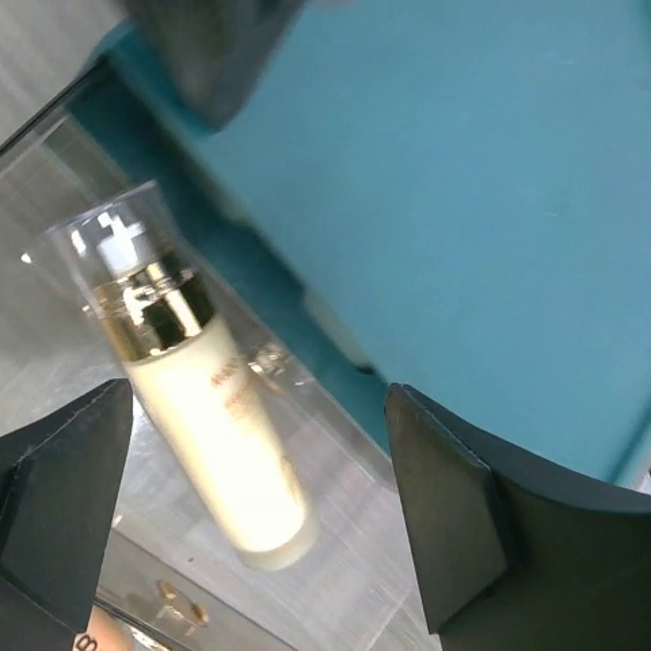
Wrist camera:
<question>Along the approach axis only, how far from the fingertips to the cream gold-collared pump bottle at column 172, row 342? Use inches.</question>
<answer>Approximately 1.4in.</answer>
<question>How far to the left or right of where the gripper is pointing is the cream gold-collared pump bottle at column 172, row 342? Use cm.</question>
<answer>Left 3.1cm.</answer>
